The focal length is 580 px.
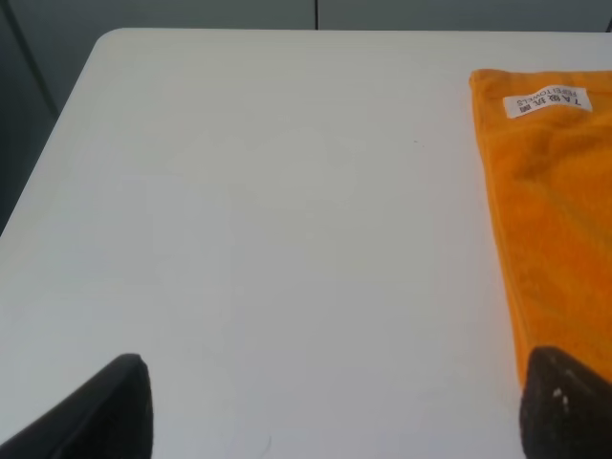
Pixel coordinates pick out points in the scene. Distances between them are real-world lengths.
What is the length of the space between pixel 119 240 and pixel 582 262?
35.6 centimetres

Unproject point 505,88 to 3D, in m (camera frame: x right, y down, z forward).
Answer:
(0.186, -0.139, 0.560)

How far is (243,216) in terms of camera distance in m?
0.485

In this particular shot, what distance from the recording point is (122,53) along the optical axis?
0.629 meters

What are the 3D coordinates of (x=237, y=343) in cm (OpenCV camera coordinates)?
(-5.2, 7.8, 41.0)

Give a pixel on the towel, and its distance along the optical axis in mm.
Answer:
(551, 209), 451 mm

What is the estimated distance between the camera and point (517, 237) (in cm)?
44.8

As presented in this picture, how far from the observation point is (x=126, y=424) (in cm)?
10.7

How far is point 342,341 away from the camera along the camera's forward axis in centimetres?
41.1

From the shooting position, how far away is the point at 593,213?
45.5 cm

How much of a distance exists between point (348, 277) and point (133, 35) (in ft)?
1.301

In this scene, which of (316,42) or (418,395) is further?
(316,42)

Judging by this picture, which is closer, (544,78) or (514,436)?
(514,436)

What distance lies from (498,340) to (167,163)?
0.316m

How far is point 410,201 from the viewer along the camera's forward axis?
494mm

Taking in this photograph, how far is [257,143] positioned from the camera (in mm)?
540

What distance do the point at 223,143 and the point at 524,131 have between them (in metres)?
0.266
